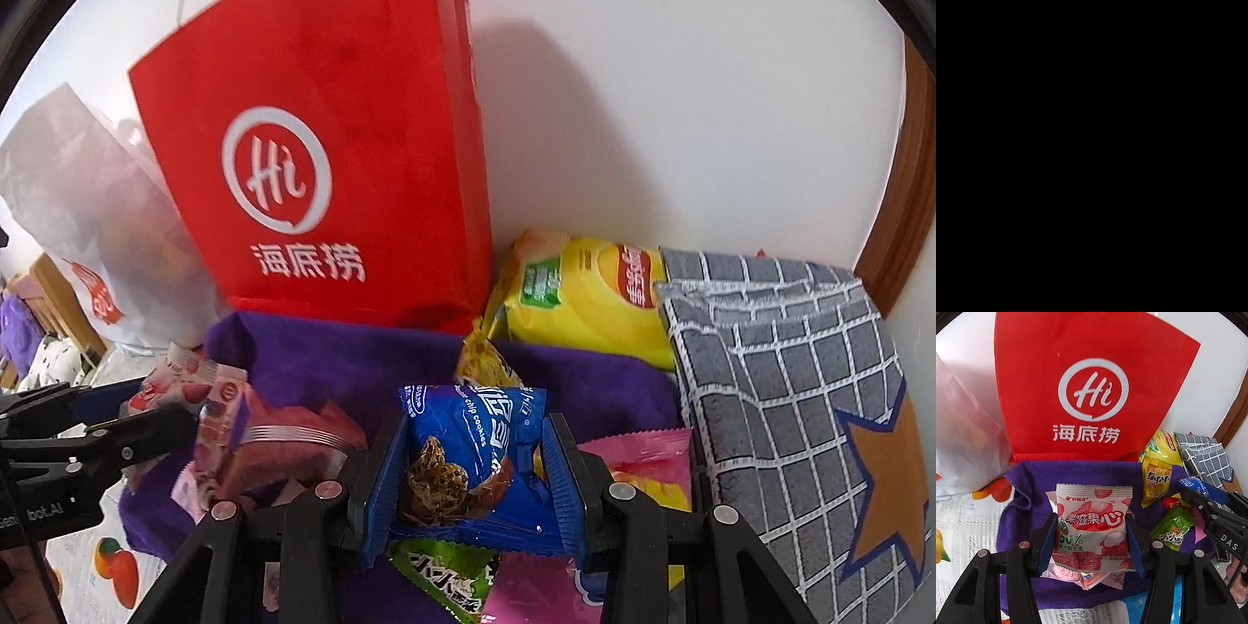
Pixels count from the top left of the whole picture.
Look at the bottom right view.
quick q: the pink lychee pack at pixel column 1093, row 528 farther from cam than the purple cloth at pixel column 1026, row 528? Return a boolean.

false

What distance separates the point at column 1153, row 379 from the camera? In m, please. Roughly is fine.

roughly 0.15m

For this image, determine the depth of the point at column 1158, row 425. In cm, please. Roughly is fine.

roughly 21cm

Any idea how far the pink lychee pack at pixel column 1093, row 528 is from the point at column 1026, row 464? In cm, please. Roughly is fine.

roughly 16cm

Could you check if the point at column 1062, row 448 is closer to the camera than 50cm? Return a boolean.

true

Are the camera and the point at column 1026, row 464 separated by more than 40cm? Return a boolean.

false

